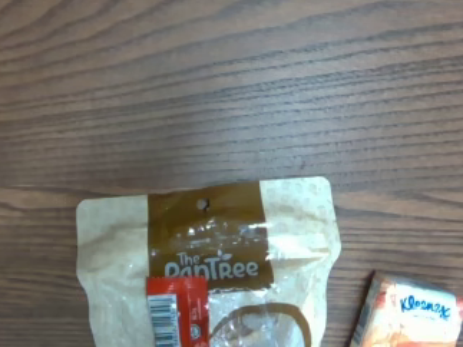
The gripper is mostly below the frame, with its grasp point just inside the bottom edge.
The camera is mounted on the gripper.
### To grab the red packet seen at (x=177, y=296), do I steer left or right?
left

### left or right for the orange kleenex pack
right

### Along the approach vector, what's the offset from the TCP to the orange kleenex pack in cm? Round it.
13 cm

